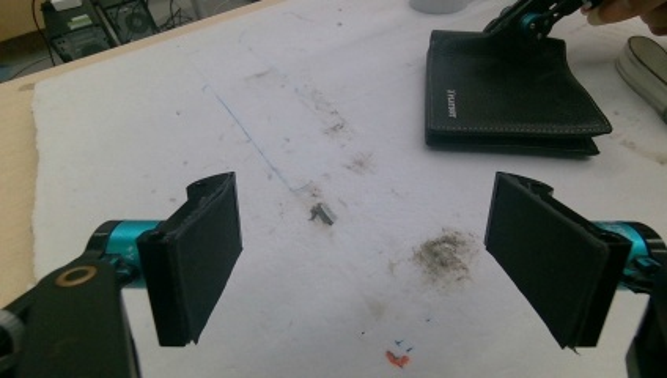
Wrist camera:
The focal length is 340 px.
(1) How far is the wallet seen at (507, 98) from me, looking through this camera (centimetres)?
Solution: 21.9 cm
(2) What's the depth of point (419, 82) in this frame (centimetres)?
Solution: 26.4 cm
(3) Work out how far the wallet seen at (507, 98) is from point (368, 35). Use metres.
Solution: 0.154 m
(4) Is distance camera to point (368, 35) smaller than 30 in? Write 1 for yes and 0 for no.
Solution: 1
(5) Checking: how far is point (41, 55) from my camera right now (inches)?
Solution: 54.3 in
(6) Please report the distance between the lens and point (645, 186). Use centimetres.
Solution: 18.4 cm
